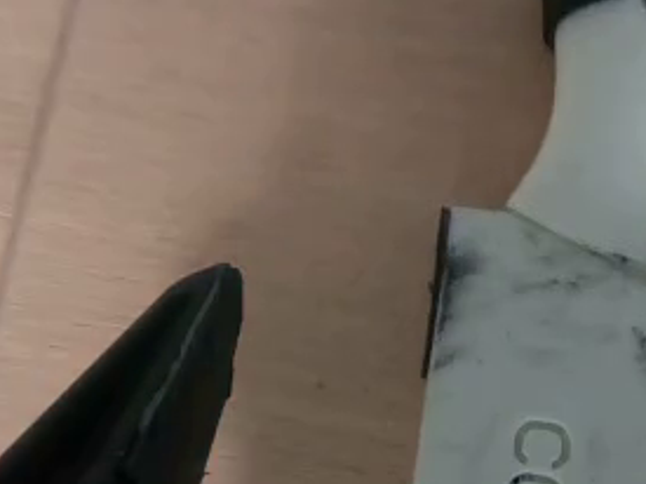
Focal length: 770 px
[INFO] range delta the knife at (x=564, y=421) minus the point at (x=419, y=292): -4.7 cm
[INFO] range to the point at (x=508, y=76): 15.6 cm
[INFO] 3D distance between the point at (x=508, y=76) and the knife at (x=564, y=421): 8.0 cm
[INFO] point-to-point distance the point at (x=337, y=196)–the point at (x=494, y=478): 7.2 cm
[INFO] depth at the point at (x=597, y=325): 10.7 cm
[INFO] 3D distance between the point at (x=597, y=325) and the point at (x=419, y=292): 4.9 cm
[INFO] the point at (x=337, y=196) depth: 15.9 cm
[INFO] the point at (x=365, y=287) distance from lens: 15.4 cm
